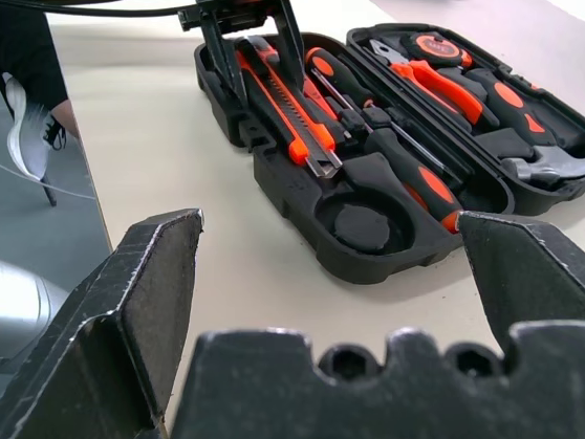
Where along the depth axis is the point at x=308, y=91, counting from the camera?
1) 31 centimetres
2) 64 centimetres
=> 1
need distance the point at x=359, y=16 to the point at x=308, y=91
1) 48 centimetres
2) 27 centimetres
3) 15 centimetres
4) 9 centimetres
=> 2
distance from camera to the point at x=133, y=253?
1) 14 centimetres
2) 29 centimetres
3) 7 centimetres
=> 3
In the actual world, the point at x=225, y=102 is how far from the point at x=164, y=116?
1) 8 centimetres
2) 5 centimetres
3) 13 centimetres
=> 2
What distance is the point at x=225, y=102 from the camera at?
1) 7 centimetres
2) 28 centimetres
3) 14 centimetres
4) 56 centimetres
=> 2
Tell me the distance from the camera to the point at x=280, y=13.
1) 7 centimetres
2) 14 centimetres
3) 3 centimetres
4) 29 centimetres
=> 4
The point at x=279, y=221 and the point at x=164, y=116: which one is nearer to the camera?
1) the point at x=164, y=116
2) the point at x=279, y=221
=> 2
